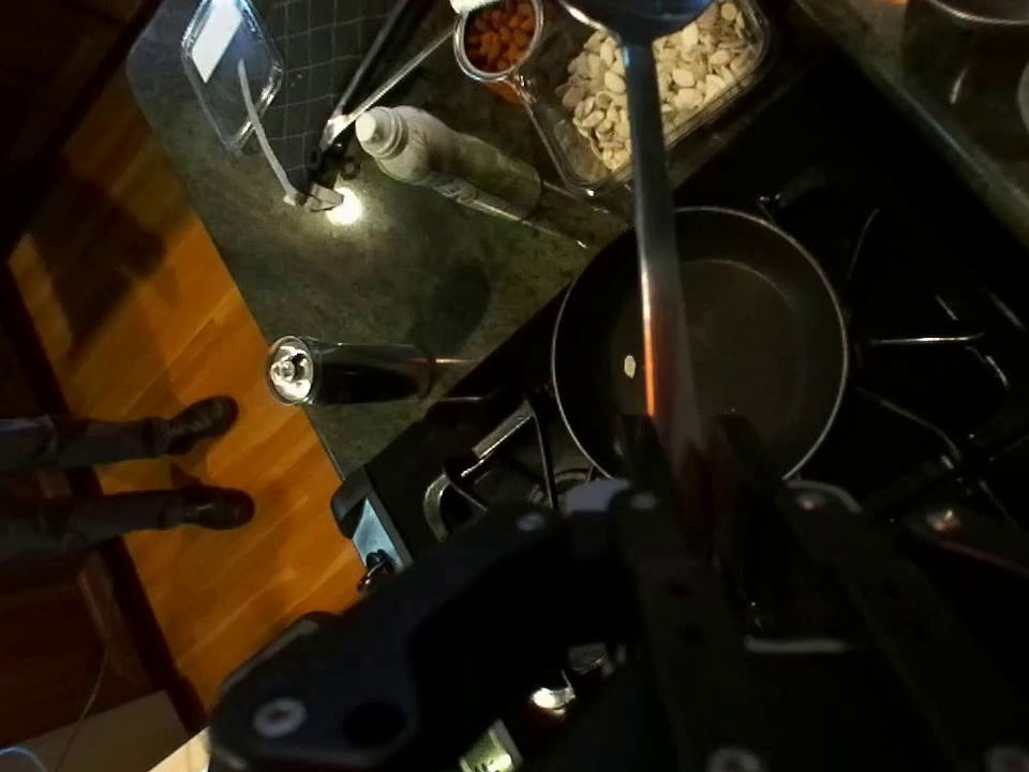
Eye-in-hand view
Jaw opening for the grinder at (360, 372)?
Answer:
approximately 2.0 inches
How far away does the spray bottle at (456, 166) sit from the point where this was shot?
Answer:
approximately 22.7 inches
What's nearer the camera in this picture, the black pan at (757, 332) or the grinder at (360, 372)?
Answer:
the black pan
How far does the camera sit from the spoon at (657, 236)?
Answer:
approximately 6.2 inches
